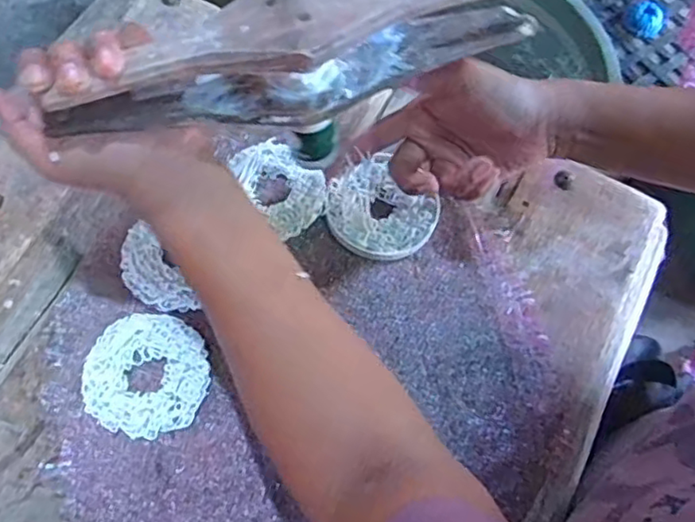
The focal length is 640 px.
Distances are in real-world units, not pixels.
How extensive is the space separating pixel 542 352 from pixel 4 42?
2.947ft

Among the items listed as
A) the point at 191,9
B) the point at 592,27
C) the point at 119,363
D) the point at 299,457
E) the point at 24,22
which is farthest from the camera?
the point at 24,22

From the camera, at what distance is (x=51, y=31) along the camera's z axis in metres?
0.953

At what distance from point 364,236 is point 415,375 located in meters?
0.109

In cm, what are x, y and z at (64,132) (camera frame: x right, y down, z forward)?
(-16.0, -7.3, 36.2)

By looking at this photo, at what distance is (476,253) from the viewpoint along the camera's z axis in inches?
19.25

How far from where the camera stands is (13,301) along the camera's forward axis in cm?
44.9

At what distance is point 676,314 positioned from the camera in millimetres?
829

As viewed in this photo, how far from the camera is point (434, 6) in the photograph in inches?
13.55

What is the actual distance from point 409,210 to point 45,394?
0.286 m

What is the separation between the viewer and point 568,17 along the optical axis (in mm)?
810

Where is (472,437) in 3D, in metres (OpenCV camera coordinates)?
(0.084, 0.118, 0.429)

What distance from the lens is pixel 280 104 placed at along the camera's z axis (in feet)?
1.206

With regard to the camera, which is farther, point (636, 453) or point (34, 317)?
point (34, 317)

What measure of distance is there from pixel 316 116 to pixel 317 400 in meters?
0.160

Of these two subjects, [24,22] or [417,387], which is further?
[24,22]

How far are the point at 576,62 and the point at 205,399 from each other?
0.653 meters

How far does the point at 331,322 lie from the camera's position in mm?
362

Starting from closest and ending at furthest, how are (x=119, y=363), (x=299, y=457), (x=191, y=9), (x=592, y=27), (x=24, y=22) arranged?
(x=299, y=457)
(x=119, y=363)
(x=191, y=9)
(x=592, y=27)
(x=24, y=22)

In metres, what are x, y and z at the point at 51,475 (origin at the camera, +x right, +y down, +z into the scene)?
(-0.184, 0.133, 0.396)

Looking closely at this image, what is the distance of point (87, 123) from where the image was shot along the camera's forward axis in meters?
0.362

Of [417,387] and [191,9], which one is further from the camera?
[191,9]

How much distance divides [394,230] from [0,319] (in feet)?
0.943
